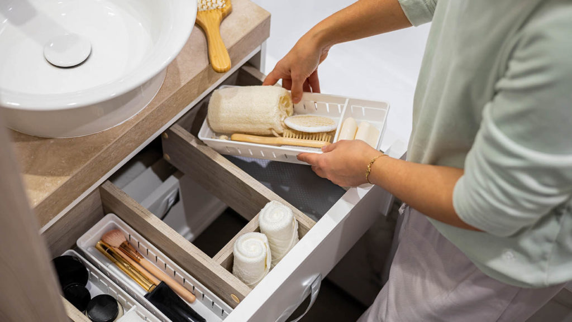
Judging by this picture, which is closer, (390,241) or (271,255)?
(271,255)

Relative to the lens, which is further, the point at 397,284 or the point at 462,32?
the point at 397,284

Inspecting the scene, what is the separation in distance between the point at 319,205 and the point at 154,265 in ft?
1.19

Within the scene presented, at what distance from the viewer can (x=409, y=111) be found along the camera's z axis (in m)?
1.70

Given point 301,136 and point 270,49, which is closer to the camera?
point 301,136

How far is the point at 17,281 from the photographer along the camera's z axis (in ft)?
1.24

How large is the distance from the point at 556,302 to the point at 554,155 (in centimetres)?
72

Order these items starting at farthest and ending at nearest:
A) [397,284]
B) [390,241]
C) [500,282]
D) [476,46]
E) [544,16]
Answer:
[390,241] > [397,284] > [500,282] > [476,46] > [544,16]

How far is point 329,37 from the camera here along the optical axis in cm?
97

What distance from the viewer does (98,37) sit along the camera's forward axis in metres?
0.88

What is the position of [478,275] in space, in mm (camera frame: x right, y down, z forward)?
(291, 173, 786)

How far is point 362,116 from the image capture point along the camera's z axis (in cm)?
107

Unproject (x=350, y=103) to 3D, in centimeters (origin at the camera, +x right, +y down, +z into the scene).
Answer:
(13, -12, 105)

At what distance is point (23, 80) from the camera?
0.80 metres

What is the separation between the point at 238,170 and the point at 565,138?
0.62m

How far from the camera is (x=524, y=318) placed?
0.86 m

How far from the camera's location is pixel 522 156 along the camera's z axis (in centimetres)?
51

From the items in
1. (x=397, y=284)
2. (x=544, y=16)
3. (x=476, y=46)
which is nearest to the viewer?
(x=544, y=16)

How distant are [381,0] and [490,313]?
55cm

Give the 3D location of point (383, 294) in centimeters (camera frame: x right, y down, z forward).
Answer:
(19, 26, 100)

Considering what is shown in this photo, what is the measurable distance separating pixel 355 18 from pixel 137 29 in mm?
382

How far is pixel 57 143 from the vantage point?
32.7 inches

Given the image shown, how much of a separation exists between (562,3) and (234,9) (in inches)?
27.5
